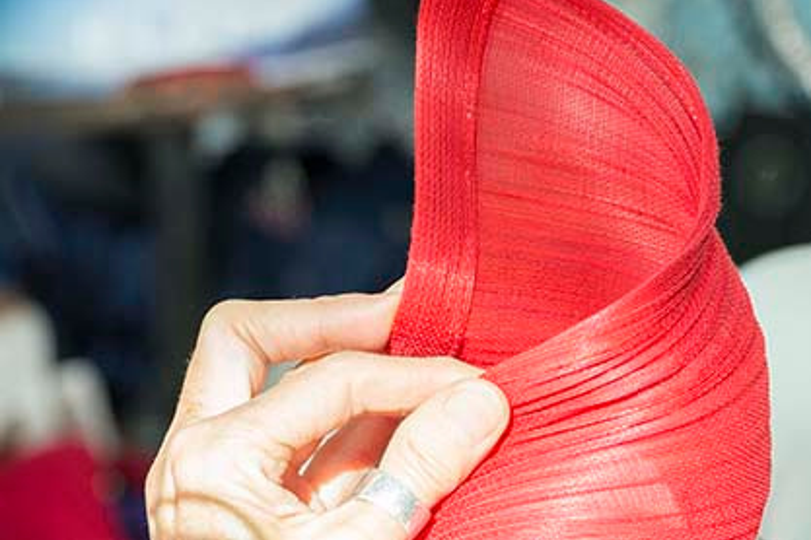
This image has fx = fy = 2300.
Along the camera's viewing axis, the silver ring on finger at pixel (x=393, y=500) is 0.630 metres out.
